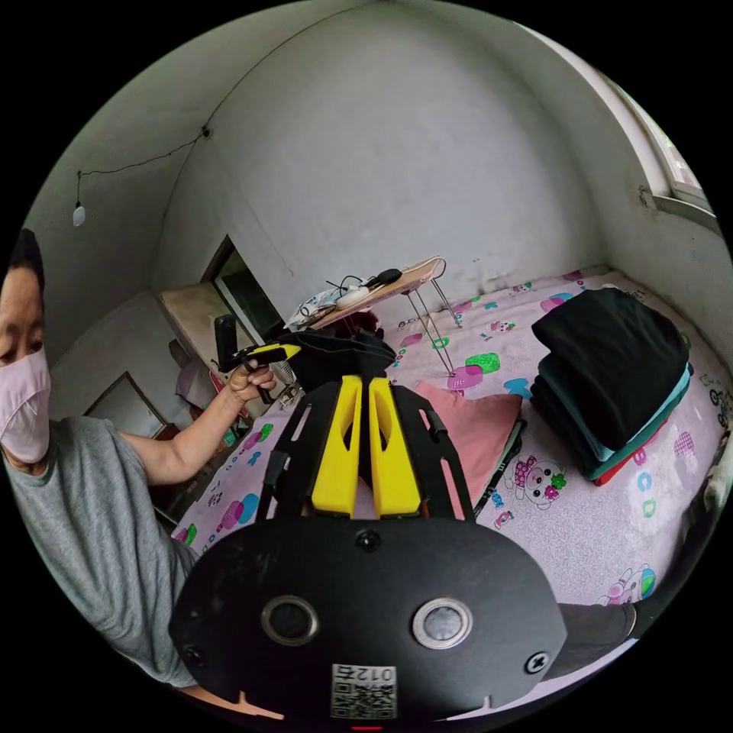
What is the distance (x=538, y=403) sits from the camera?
1.658 feet

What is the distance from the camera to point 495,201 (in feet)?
2.59

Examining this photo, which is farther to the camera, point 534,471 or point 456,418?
point 456,418

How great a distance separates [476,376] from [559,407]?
1.323ft

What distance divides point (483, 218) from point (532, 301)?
0.55 m

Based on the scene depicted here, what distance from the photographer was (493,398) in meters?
0.64

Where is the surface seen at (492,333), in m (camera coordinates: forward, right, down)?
(0.968, 0.624, -0.197)

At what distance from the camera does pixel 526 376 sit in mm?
653

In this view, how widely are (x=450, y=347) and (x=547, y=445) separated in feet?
2.31

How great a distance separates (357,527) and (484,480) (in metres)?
0.56

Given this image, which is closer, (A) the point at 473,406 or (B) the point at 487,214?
(A) the point at 473,406

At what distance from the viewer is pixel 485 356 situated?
86.5 cm

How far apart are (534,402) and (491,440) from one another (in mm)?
188

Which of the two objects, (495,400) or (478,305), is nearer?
(495,400)

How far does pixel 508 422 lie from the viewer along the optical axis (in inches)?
21.30

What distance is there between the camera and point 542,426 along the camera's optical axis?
0.48 metres

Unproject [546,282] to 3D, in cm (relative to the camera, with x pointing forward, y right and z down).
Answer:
(97.8, 109.7, -55.0)

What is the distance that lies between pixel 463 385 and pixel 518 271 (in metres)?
0.86

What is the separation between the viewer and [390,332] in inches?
62.17

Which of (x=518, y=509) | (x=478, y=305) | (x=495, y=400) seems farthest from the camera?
(x=478, y=305)

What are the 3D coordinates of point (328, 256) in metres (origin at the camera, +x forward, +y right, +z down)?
(1.505, -0.311, -0.900)

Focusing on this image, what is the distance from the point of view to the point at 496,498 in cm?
41.3

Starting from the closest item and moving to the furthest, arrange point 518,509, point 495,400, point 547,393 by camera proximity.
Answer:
1. point 518,509
2. point 547,393
3. point 495,400
